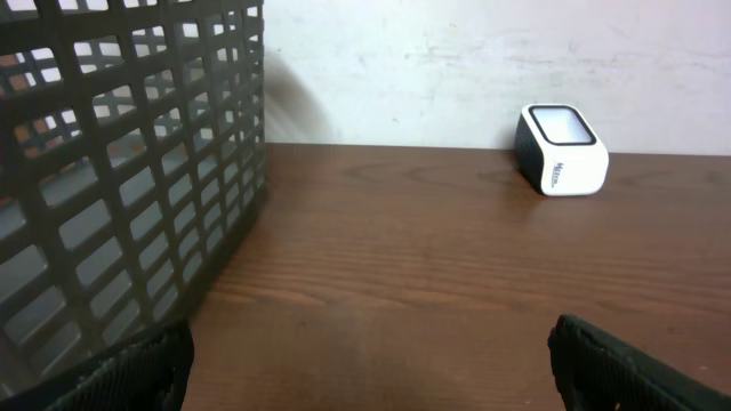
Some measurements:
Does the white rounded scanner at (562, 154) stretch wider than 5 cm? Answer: Yep.
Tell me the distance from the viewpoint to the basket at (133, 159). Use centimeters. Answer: 19.6
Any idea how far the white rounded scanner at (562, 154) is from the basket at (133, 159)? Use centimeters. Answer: 44.8
